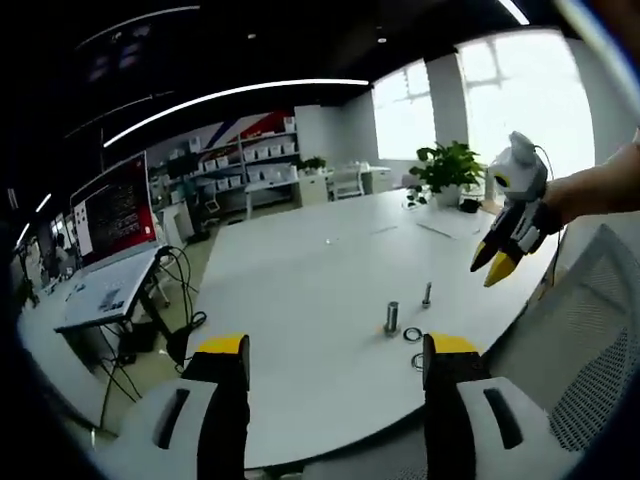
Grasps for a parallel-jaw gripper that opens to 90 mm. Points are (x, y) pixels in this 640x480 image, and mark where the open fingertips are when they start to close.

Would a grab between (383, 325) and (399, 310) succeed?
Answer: Yes

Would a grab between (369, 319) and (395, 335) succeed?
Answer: No

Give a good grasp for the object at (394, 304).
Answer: [[381, 317], [403, 318]]

